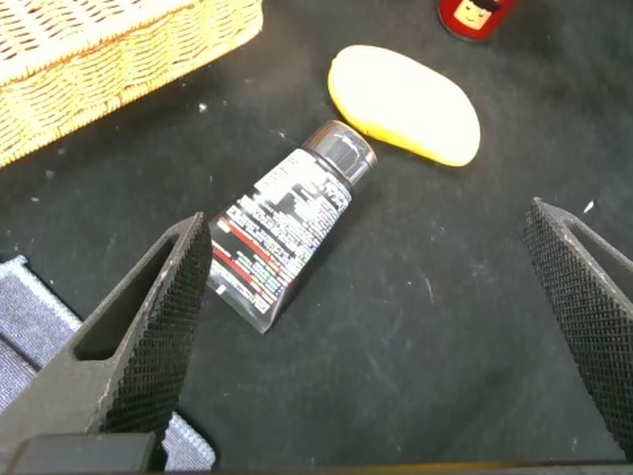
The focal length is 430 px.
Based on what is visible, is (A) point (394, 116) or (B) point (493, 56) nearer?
(A) point (394, 116)

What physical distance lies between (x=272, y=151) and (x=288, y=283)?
9.7 cm

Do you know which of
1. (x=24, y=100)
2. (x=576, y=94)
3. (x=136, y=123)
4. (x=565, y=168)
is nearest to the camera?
(x=24, y=100)

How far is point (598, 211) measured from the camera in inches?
13.77

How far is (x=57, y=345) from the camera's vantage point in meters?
0.228

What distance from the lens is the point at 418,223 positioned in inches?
12.07

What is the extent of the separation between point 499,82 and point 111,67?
12.10 inches

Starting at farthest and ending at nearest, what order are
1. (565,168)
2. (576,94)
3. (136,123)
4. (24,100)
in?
(576,94), (565,168), (136,123), (24,100)

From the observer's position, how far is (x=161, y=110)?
0.289 meters

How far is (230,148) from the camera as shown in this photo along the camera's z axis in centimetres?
29.2

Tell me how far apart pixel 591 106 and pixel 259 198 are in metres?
0.336

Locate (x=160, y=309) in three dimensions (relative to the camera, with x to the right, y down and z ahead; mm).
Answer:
(-31, 14, 86)

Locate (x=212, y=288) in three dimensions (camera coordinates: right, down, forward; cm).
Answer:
(-6.2, 3.1, 26.1)

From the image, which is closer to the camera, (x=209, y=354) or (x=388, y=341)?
(x=209, y=354)

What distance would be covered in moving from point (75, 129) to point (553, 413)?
0.366 m

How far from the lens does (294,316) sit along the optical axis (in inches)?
10.50

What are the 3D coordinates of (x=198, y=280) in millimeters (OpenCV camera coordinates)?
(-30, 11, 111)

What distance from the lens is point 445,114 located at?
0.974ft

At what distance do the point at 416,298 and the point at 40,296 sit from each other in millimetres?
224

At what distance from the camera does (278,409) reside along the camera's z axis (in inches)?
9.76

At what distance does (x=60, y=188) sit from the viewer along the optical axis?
0.259m

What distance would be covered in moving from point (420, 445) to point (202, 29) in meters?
0.298

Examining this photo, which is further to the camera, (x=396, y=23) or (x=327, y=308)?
(x=396, y=23)
